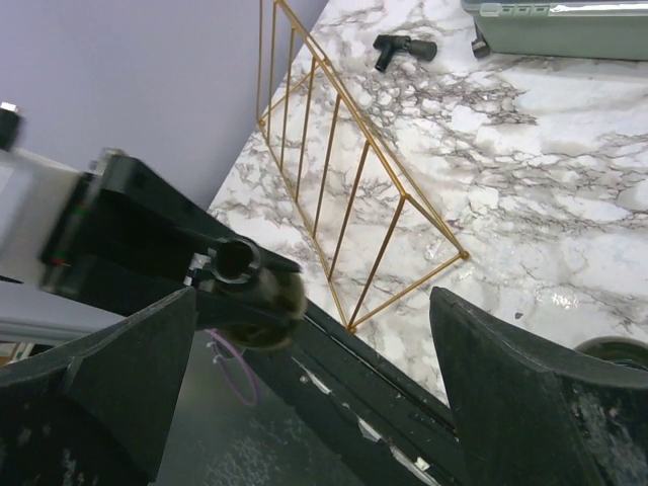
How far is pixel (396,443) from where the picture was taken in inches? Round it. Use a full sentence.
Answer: The camera sees pixel (396,443) at a depth of 20 in.
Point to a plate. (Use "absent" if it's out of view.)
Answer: absent
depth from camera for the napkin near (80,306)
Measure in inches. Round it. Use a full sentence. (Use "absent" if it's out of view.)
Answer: absent
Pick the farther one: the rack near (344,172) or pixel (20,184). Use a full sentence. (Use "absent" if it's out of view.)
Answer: Between the rack near (344,172) and pixel (20,184), the greater distance from the camera belongs to the rack near (344,172).
